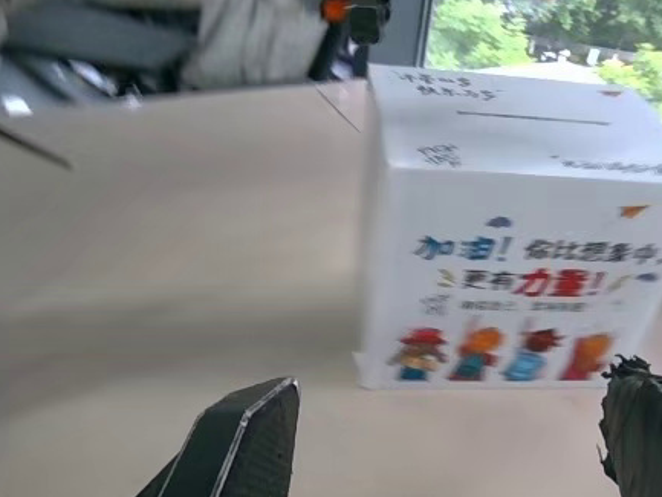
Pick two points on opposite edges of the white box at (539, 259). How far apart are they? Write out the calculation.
Real size: about 18.3 cm
Edges: (535, 385), (545, 81)
Apparent size = sqrt((545 - 535)^2 + (385 - 81)^2) = 304 px
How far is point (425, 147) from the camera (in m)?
0.30
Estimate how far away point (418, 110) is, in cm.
32.2
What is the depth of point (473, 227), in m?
0.31
